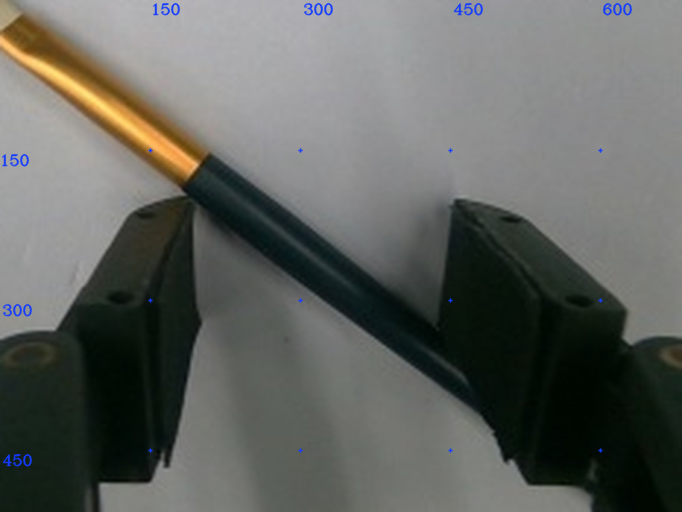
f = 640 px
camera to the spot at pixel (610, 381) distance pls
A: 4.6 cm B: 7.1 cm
B
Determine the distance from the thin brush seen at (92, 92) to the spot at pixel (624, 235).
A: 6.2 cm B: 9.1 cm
B
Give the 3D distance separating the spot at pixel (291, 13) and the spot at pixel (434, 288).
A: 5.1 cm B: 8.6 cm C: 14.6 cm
A
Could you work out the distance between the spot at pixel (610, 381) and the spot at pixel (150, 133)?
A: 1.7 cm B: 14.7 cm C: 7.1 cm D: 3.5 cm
C
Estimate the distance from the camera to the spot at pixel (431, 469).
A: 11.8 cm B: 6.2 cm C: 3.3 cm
A
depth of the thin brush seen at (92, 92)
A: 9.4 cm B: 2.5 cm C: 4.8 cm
A
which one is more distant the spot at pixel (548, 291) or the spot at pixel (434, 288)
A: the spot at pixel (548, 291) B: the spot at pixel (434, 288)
B
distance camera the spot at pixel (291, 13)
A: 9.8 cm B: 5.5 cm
A
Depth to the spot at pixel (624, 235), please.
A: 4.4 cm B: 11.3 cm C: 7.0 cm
B
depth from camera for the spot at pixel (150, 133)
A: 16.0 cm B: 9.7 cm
B
